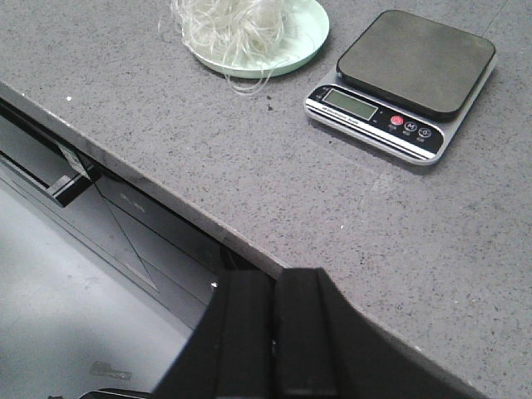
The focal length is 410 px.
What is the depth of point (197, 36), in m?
0.485
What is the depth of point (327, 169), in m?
0.403
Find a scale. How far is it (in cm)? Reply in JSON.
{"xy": [400, 91], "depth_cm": 41.5}
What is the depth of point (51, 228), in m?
1.388
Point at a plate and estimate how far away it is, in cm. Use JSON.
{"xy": [294, 53], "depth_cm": 50.1}
